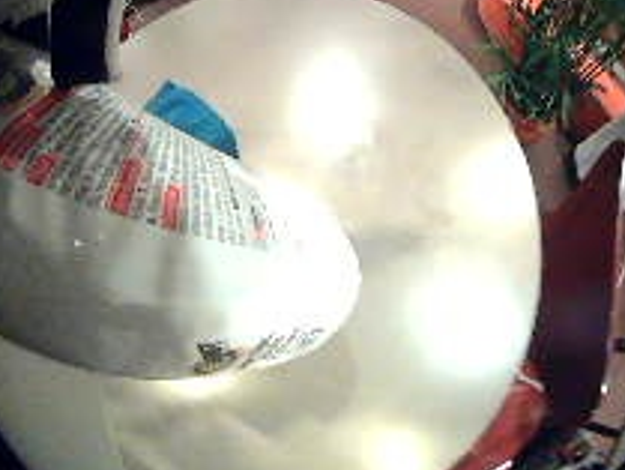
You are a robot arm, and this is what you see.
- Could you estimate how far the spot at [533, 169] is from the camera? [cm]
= 87
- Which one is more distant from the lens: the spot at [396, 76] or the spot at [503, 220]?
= spot at [396, 76]
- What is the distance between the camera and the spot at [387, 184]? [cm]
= 20
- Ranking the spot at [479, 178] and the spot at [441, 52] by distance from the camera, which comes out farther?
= spot at [441, 52]
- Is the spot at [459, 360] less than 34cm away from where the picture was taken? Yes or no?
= Yes
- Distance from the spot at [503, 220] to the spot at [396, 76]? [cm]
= 21
